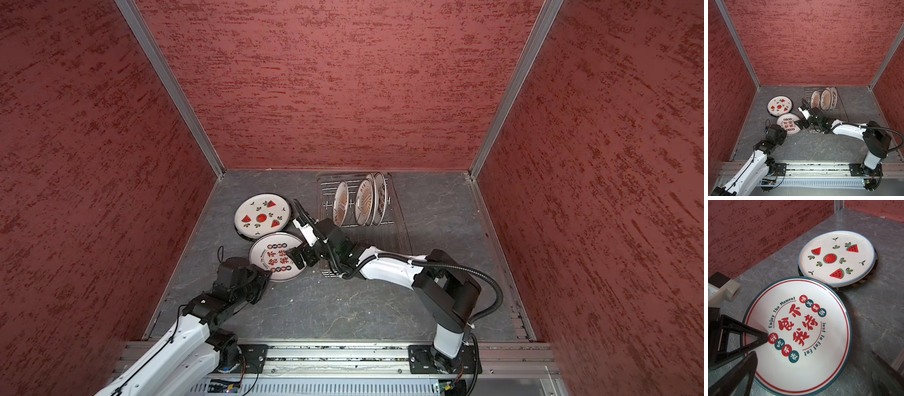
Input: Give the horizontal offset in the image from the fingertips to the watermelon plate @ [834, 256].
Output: Right: 7.8 centimeters.
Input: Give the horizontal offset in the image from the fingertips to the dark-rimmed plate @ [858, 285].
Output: Right: 11.8 centimeters.
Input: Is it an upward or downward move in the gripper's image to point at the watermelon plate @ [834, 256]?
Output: Up.
